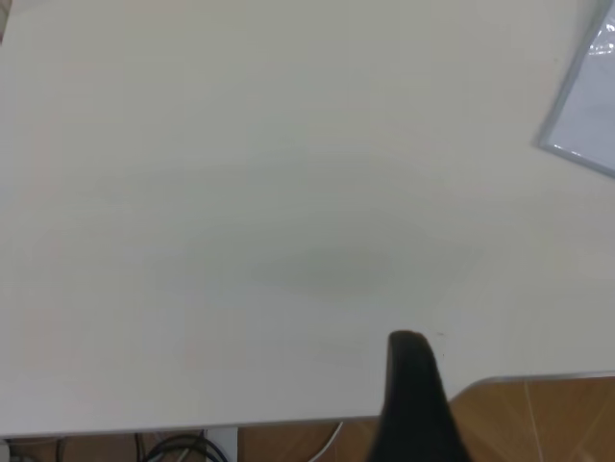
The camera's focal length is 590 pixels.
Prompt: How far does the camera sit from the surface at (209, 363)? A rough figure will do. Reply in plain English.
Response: Around 459 mm.

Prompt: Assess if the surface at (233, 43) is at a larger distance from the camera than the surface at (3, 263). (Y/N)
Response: Y

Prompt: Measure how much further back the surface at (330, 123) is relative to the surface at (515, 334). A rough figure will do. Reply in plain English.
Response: Depth difference is 87 mm.

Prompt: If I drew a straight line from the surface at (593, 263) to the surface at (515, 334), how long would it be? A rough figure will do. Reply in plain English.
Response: They're about 96 mm apart.

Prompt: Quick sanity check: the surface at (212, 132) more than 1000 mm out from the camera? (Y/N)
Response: N

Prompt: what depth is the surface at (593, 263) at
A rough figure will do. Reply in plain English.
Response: Roughly 497 mm.

